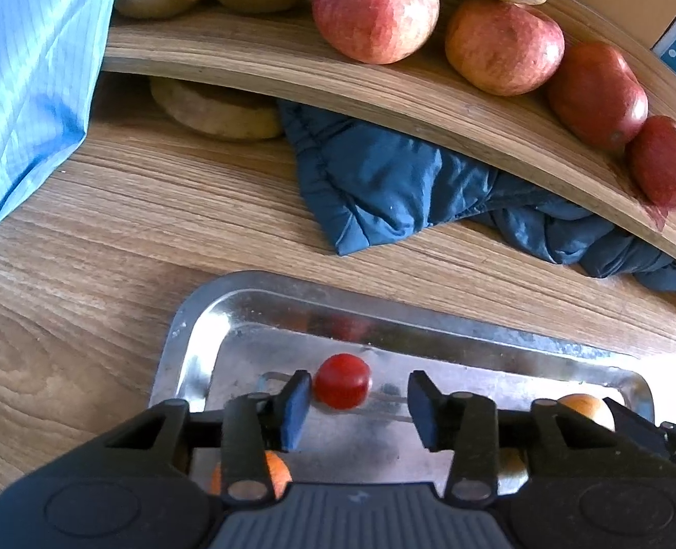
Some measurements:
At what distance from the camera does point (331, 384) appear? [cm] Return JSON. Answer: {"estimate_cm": 15.4}
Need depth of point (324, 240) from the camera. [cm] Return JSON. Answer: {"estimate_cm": 20.5}
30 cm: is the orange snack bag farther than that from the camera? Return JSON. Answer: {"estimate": null}
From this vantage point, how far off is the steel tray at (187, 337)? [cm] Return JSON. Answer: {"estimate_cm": 15.3}
